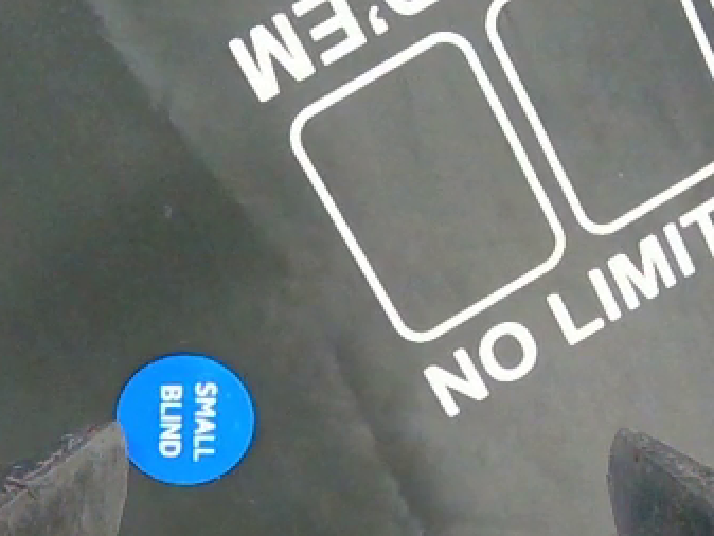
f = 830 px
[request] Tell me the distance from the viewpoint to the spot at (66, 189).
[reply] 28.7 centimetres
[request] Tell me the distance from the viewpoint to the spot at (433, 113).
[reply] 29.8 centimetres
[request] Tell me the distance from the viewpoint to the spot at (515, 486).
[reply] 32.3 centimetres
